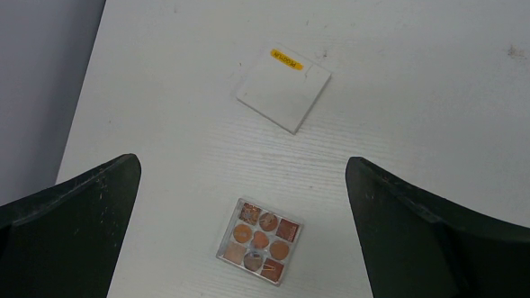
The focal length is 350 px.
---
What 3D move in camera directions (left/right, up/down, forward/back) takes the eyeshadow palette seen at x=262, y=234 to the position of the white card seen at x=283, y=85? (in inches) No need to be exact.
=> 1 in to the right, 6 in up, 1 in forward.
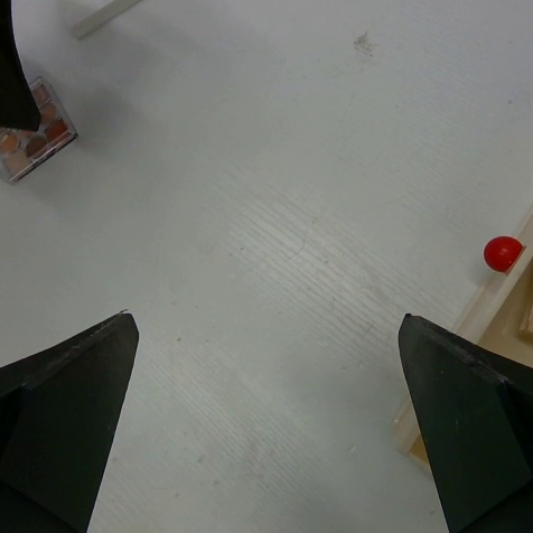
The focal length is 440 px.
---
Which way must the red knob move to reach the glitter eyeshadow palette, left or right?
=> Left.
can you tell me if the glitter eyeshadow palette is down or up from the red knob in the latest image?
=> Up.
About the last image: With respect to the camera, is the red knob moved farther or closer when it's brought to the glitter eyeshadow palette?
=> Farther.
